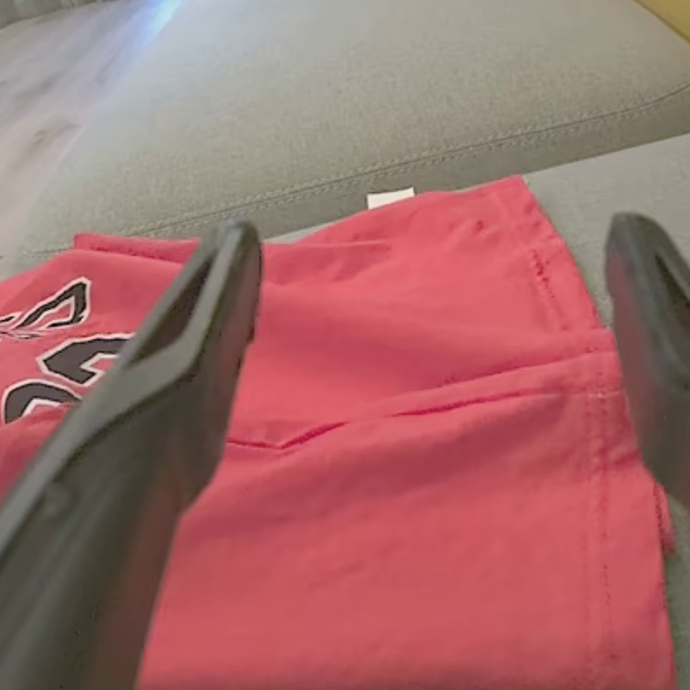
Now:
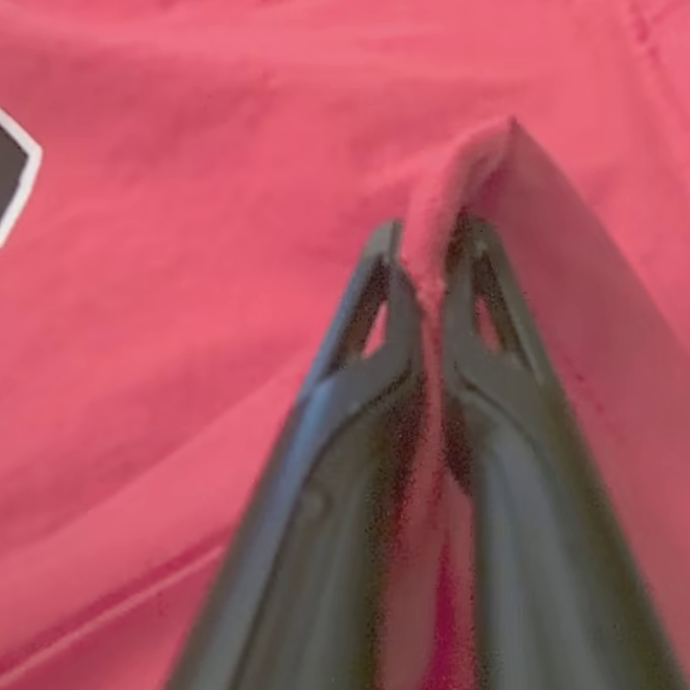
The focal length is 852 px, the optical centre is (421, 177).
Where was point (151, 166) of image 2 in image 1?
[280, 356]
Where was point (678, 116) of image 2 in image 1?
[552, 310]
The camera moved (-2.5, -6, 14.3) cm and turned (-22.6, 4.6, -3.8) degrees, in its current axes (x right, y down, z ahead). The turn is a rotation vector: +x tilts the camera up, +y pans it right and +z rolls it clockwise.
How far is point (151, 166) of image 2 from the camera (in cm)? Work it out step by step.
Same point in image 1: (280, 356)
Lens distortion: small
Corrected for the turn = (280, 356) rotated by (22.6, -4.6, 3.8) degrees = (208, 3)
Shift in y = 3 - 166 = -163 px
Pixels from centre = 3 - 177 = -174 px
Depth = (focal length * move down - pixels from centre * move ahead) / shift = (852 * (-6) - (-174) * 14.3) / (-163) = (-5112 - (-2488.2)) / (-163) = -2623.8 / (-163) = 16.1 cm
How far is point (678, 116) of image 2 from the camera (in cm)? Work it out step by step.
Same point in image 1: (552, 310)
Lens distortion: small
Corrected for the turn = (552, 310) rotated by (22.6, -4.6, 3.8) degrees = (486, -24)
Shift in x = 486 - 678 = -192 px
Pixels from centre = 486 - 421 = 65 px
Depth = (focal length * move right - pixels from centre * move ahead) / shift = (852 * (-2.5) - 65 * 14.3) / (-192) = (-2130 - 929.5) / (-192) = -3059.5 / (-192) = 15.9 cm
